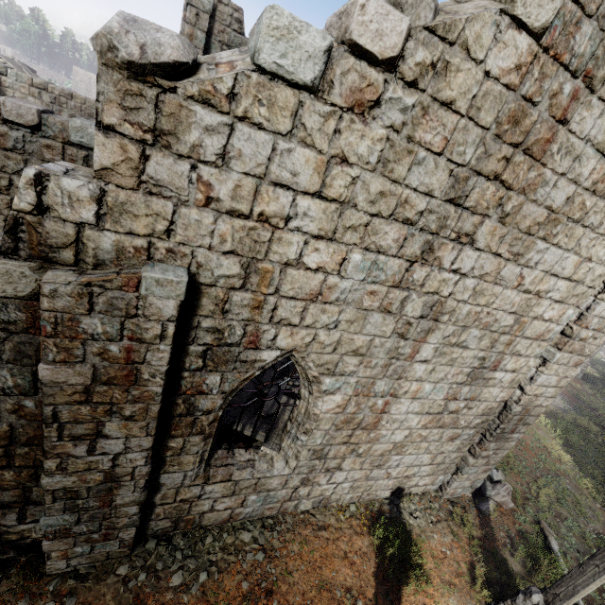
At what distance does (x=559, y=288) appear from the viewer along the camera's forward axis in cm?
614

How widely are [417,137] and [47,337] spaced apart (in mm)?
4774

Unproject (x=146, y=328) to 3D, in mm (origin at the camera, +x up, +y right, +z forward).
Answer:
(-303, -1811, 3523)

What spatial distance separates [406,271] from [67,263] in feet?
14.4

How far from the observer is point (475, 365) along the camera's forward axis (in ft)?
21.8

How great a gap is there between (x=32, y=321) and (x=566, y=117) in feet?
23.9

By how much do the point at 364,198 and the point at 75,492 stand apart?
5908 mm

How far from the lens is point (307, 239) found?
395 cm

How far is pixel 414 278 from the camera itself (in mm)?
4887

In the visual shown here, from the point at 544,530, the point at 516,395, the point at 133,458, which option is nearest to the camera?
the point at 133,458

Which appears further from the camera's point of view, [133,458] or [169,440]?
[169,440]

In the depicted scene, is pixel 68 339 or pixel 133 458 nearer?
pixel 68 339

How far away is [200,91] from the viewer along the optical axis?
2834 millimetres

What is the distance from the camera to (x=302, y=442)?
6266mm

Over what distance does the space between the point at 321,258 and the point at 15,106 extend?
7047mm

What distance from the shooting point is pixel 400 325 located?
17.6 feet

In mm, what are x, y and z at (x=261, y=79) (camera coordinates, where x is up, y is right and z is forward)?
(2156, -398, 2930)

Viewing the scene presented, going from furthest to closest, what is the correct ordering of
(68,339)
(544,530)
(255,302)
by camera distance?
(544,530) > (255,302) > (68,339)

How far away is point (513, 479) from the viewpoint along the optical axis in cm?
1052

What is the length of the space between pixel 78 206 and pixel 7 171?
18.8 feet

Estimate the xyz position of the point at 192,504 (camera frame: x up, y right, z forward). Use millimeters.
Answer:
(-4045, -2207, 6062)

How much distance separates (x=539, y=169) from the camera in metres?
4.49
